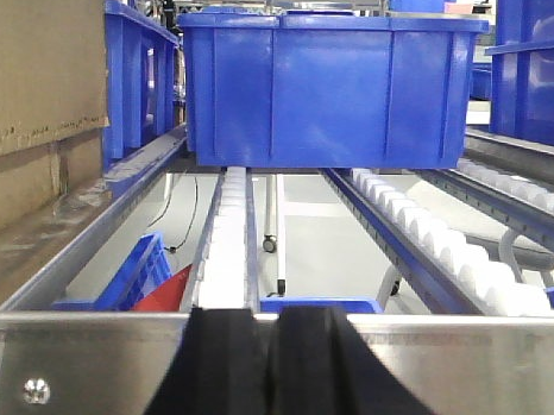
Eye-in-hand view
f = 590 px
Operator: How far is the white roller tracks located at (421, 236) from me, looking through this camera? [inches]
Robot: 16.9 inches.
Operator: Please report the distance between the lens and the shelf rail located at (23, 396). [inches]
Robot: 7.7 inches.
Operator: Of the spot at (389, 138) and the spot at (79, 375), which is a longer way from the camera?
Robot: The spot at (389, 138).
